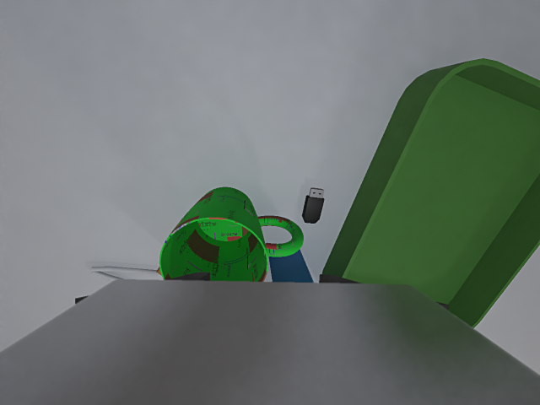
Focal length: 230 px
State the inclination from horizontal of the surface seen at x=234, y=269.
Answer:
86°.
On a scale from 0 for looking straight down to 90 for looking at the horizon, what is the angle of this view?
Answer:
21°.
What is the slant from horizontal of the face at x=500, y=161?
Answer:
0°.
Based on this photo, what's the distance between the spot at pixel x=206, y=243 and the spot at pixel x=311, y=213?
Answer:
4.4 in.
